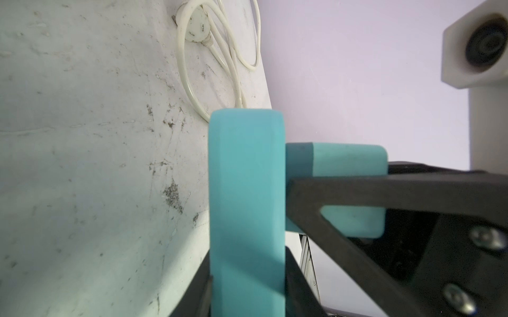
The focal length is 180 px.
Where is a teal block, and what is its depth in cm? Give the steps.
Position in the image: (246, 133)
Edge pixels: (209, 213), (284, 212)
Size in pixels = √((284 - 209)² + (213 - 212)²) = 75 px
Actual size ≈ 3.0 cm
Distance = focal length × actual size / size in pixels = 180 × 3.0 / 75 = 7.2 cm
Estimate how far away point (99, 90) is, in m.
0.118
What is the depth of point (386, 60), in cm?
41.1
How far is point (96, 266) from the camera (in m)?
0.104
